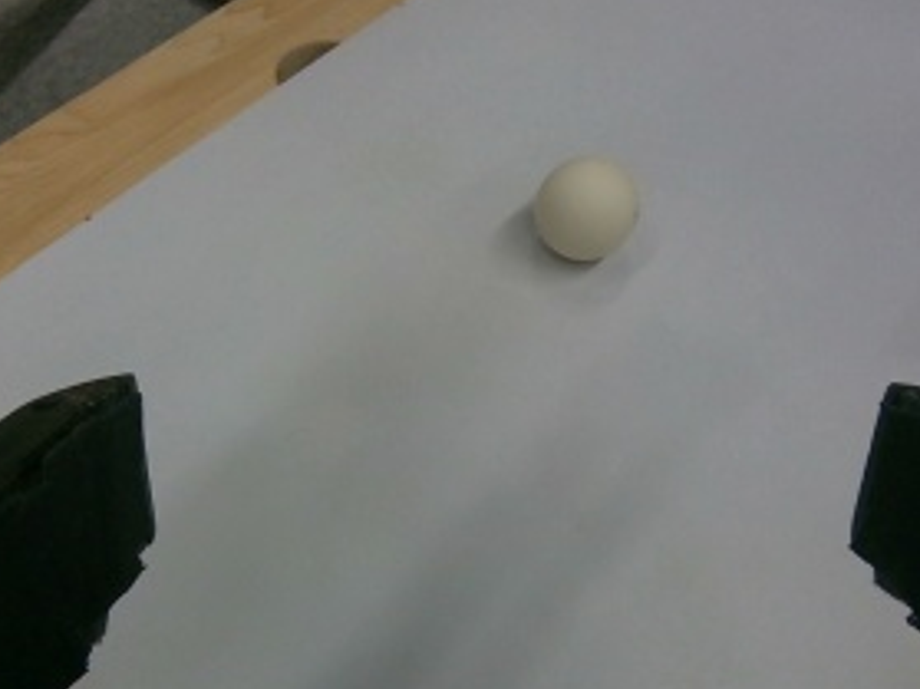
Measured side to side, is the ball larger than 20mm? True or false?
=> true
